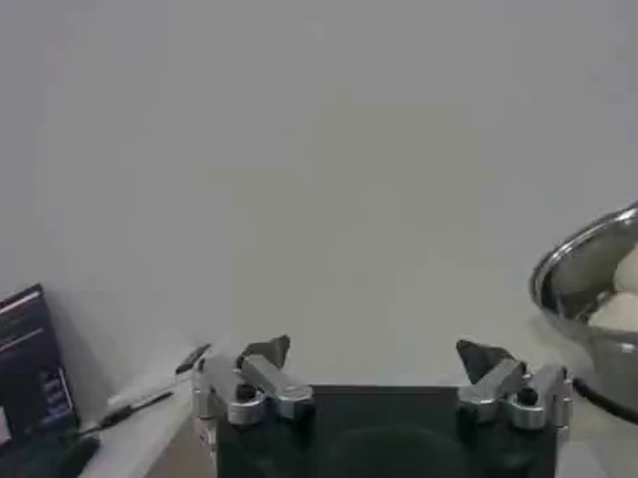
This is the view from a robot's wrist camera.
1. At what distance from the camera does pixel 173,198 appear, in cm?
Depth: 76cm.
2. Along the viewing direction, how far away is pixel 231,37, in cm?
Roughly 70cm from the viewpoint.
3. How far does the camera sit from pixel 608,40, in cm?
About 57cm from the camera.
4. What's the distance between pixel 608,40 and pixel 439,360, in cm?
Estimated: 54cm.
